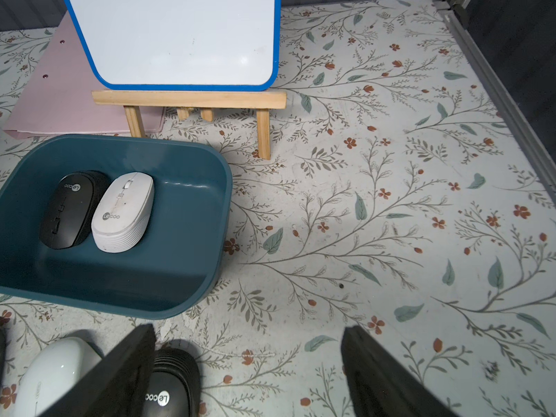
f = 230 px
Please tell me the depth of the aluminium edge rail located at <522, 125> as seen from the camera. I need it in cm. A rough figure will do. The camera is separated from the aluminium edge rail located at <522, 125> by 39 cm.
I'd like the distance from the camera to the surface at <13, 26>. I need it in cm. A rough figure will do. The surface at <13, 26> is at a depth of 44 cm.
Range to the surface at <332, 100> in cm? A rough figure will do. The surface at <332, 100> lies at roughly 37 cm from the camera.
Depth estimate for the surface at <354, 231>, please. I need it in cm. A rough figure will do. The picture puts the surface at <354, 231> at a depth of 28 cm.
